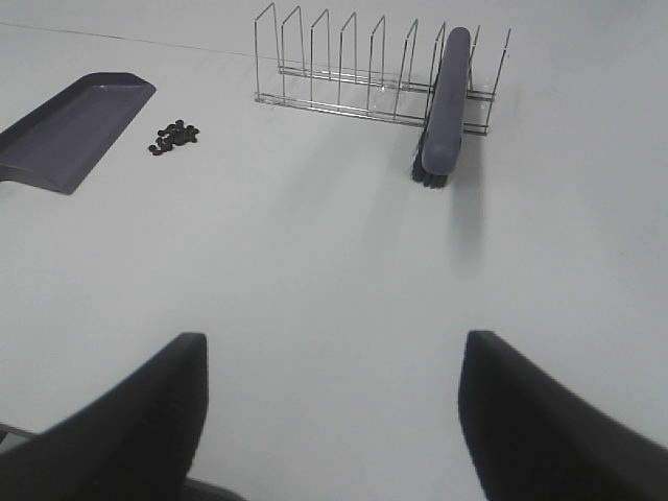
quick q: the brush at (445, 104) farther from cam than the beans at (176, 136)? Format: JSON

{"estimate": false}

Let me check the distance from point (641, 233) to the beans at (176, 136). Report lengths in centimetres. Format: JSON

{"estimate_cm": 50.7}

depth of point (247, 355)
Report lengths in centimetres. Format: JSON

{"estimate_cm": 41.3}

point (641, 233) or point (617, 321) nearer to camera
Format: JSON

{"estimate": "point (617, 321)"}

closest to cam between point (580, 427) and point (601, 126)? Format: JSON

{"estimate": "point (580, 427)"}

